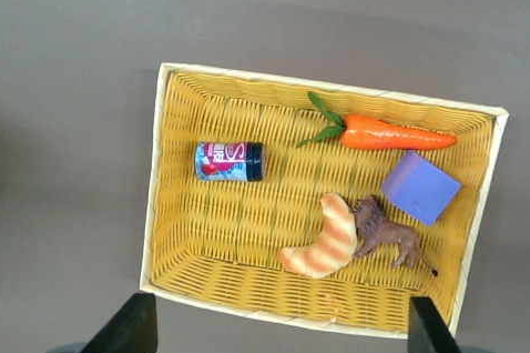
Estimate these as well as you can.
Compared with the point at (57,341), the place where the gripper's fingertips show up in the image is higher.
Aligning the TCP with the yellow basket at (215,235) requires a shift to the left.
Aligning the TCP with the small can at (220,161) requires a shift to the left.
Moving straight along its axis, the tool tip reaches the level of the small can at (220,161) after 342 millimeters.
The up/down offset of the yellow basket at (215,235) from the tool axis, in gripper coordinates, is 100 millimeters down.
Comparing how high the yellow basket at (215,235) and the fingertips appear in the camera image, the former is higher.
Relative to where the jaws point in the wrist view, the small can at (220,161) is 6 millimeters up.
